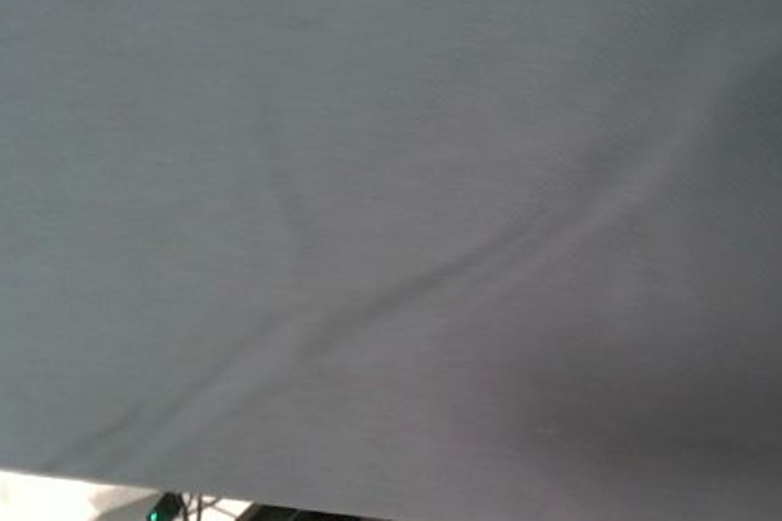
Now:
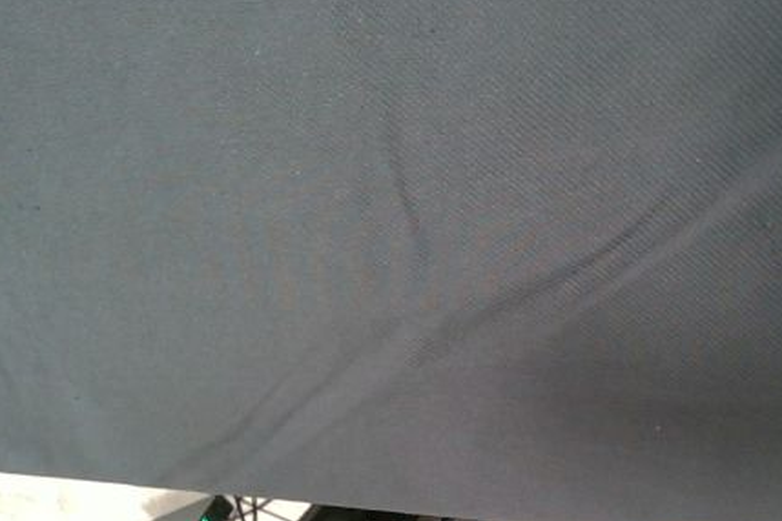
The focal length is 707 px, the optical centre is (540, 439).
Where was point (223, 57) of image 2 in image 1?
[92, 36]
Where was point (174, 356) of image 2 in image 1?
[56, 341]
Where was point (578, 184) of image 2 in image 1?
[456, 184]
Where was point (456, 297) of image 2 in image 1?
[340, 293]
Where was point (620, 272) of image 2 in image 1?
[501, 273]
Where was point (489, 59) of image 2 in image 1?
[362, 54]
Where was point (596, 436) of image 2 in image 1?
[485, 437]
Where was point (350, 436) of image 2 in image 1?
[240, 429]
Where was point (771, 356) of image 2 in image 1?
[653, 363]
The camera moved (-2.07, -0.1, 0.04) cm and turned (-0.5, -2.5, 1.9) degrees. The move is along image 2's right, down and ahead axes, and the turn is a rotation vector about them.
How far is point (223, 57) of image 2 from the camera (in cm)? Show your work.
Same point in image 1: (92, 36)
Lens distortion: too large to triangulate
Estimated depth ≈ 13.6 cm
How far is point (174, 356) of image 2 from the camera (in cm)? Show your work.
Same point in image 1: (56, 341)
Lens distortion: too large to triangulate
Estimated depth ≈ 17.8 cm
